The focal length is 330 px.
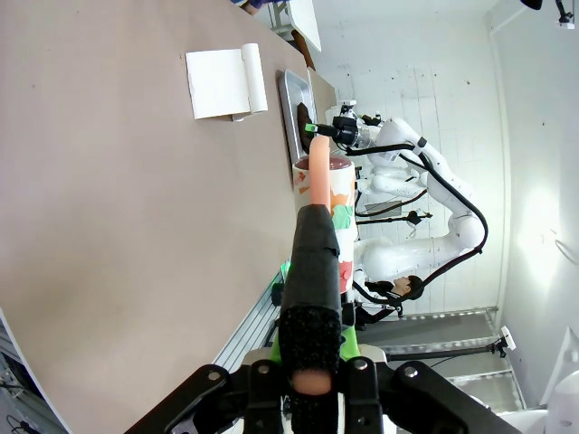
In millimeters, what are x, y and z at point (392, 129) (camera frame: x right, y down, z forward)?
(325, -296, 1002)

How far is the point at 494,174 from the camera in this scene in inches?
132.59

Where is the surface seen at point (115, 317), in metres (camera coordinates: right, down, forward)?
(-0.172, 0.094, 0.280)

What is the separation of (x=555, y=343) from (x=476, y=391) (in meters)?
0.95

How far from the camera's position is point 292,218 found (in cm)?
85.6

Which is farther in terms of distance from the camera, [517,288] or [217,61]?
[517,288]

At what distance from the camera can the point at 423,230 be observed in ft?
12.38

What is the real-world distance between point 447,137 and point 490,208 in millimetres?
1008

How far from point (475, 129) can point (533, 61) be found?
3.977 feet

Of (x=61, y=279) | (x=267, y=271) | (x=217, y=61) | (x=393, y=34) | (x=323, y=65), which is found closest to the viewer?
(x=61, y=279)

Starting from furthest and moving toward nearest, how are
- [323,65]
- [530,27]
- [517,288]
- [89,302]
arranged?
[323,65] → [517,288] → [530,27] → [89,302]

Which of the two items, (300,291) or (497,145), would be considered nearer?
(300,291)

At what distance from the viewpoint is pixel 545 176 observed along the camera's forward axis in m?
2.39

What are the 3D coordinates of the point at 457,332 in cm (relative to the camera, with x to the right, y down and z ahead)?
(209.1, 139.9, 362.7)

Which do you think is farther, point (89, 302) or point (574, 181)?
point (574, 181)

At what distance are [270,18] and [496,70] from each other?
3110 millimetres

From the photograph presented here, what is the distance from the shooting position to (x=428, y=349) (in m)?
3.45

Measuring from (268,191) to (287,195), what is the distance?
4.86 inches

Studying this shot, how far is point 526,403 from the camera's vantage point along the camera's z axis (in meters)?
2.36

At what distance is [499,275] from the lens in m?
3.60

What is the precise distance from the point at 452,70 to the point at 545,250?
225.4 cm

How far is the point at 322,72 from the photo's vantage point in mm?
3796

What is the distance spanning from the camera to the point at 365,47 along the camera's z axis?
352.2 centimetres
